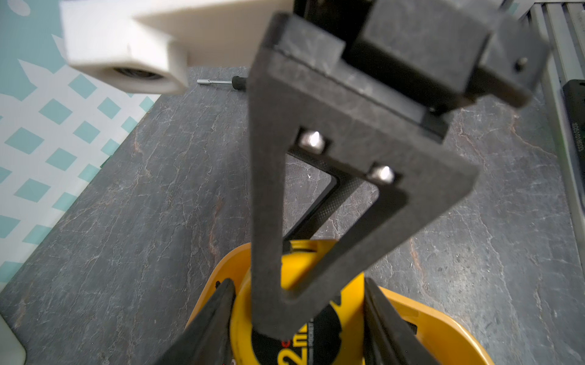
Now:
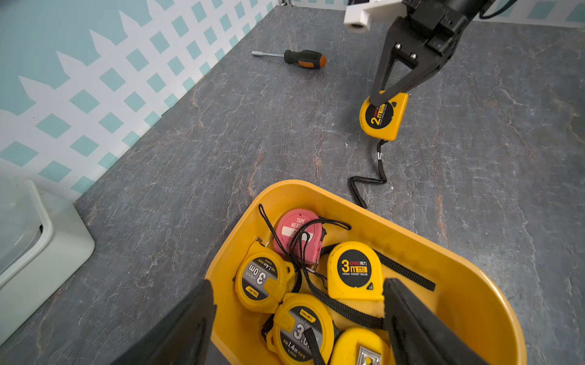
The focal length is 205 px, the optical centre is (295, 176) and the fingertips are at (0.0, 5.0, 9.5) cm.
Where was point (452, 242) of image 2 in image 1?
[427, 272]
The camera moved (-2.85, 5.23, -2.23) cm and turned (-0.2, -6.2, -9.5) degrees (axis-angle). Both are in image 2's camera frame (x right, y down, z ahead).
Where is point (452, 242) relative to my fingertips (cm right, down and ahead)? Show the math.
Match in image 1: (427, 272)
Lens distortion: small
Without the rotation = (427, 272) rotated by (0.2, 6.2, 9.5) degrees = (441, 302)
Disparity in y = 302 - 242 = 60 px
Pixels from centre = 302 - 176 = 126 px
Depth = (focal length × move down - pixels from centre × move ahead) / disparity = (205 × 5.23 - 126 × (-2.23)) / 60 = (1072.15 - (-280.98)) / 60 = 1353.13 / 60 = 22.6 cm
Right of the camera ≈ 17.4 cm
Down from the camera ≈ 6.8 cm
Offset = (right, down, depth) - fingertips = (17.4, 6.8, 22.6) - (0.0, 5.0, 9.5) = (17.4, 1.8, 13.1) cm
Between the fingers? no
